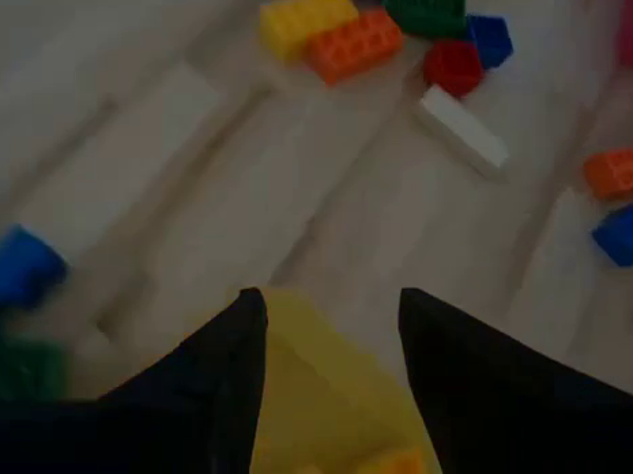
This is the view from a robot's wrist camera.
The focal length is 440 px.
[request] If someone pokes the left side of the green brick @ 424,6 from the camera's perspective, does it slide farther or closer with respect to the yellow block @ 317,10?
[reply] farther
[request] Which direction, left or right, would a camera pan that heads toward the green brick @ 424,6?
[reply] right
